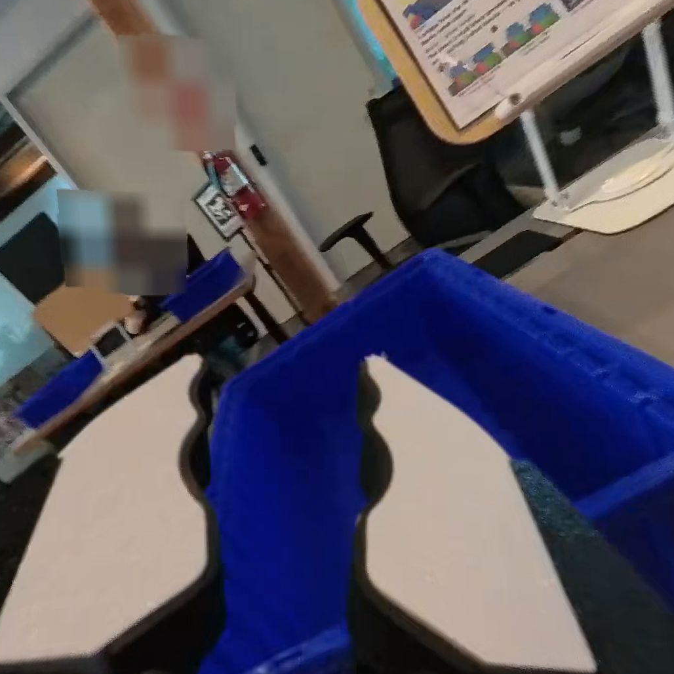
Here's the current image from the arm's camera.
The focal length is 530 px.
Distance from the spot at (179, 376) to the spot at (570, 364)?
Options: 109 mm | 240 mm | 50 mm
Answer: 240 mm
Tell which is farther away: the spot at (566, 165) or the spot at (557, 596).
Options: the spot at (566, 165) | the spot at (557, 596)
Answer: the spot at (566, 165)
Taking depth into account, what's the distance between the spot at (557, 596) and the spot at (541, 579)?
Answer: 3 mm
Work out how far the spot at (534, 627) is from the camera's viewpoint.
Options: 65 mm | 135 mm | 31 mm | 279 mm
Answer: 65 mm
